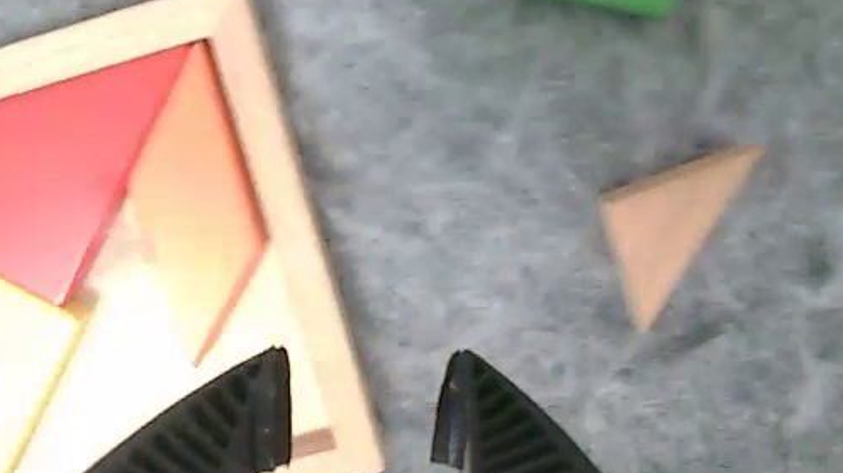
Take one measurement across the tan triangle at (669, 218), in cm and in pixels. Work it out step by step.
True size ≈ 2.2 cm
Endpoints: (620, 186), (704, 241)
Size in pixels = √((704 - 620)² + (241 - 186)²) = 100 px
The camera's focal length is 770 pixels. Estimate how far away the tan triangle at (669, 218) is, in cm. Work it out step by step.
Distance from the camera = focal length × true size / size in pixels = 770 × 2.2 / 100 = 16.9 cm
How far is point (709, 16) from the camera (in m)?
0.169
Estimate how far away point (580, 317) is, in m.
0.189
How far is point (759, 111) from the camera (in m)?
0.173
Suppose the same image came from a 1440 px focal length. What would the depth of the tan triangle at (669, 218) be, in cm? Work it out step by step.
Distance from the camera = focal length × true size / size in pixels = 1440 × 2.2 / 100 = 31.7 cm
